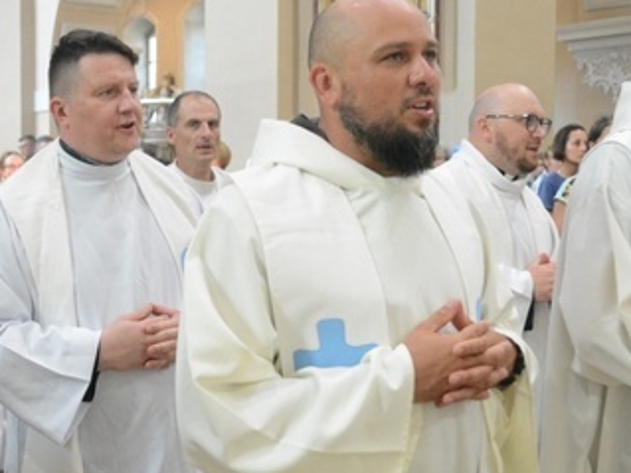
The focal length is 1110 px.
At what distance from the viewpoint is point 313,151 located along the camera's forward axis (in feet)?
7.33

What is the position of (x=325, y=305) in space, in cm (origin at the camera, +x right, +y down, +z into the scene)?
(2, 13, 211)

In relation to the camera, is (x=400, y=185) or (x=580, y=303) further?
(x=580, y=303)

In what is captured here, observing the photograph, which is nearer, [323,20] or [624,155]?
[323,20]

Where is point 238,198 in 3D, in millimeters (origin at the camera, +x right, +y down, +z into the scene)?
(-152, -73, 2173)

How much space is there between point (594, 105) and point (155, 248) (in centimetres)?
1162

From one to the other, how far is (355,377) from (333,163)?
1.52ft

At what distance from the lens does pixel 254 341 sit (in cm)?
208

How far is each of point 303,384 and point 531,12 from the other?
632cm

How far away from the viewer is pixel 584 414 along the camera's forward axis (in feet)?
9.47

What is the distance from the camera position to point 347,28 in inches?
86.8

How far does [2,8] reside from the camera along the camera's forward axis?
499 inches

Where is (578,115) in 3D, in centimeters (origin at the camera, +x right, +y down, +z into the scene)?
(336, -154, 1456)

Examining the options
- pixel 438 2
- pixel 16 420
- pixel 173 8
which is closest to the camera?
pixel 16 420

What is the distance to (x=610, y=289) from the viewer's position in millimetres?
2710

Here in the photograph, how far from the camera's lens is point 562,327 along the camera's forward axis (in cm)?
296

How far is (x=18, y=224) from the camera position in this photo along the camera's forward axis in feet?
9.71

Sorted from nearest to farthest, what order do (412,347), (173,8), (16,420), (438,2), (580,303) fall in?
(412,347) < (580,303) < (16,420) < (438,2) < (173,8)

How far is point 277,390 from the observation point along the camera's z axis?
1997 mm

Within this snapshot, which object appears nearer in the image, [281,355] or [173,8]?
[281,355]

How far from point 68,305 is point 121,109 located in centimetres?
56

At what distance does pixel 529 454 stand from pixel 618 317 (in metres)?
0.50

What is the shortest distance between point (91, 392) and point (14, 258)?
0.45 m
